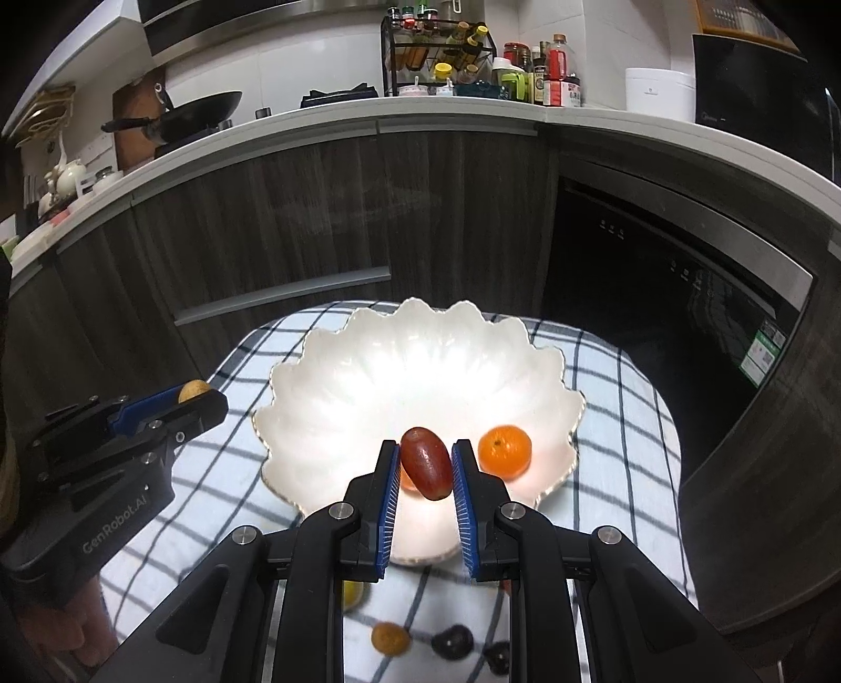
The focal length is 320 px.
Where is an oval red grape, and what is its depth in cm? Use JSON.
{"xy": [427, 463], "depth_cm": 11.1}
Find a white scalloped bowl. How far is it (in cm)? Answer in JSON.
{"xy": [420, 357], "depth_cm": 37.2}
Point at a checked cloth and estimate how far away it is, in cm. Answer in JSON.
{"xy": [621, 399], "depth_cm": 31.9}
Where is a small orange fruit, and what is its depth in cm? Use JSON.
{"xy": [390, 639], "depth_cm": 15.2}
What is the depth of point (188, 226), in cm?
52.4
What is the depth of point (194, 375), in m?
0.767
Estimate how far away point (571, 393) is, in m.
0.257
